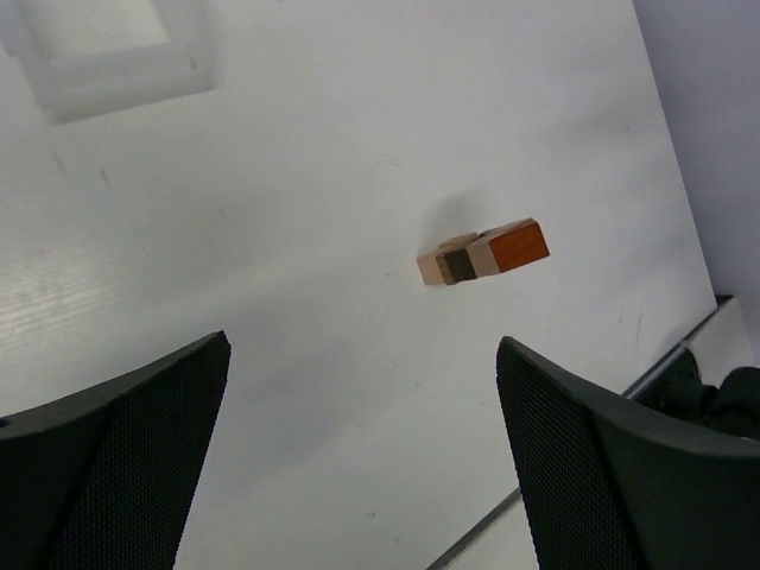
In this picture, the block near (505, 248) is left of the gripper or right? right
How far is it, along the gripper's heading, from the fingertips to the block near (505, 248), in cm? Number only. 19.2
